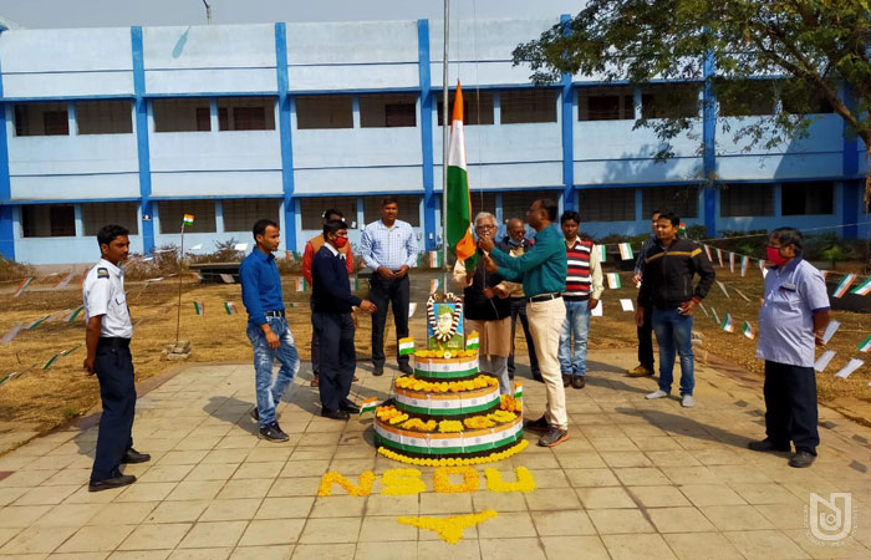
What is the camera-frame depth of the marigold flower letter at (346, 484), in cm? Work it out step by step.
Opposite edges: (319, 484), (374, 483)
True size parallel to the image plane ≈ 37.5 cm
Apparent size = √((374 - 319)² + (484 - 483)²) = 55 px
Focal length ≈ 640 px
Distance from the camera = focal length × true size / apparent size = 640 × 37.5 / 55 = 436.4 cm
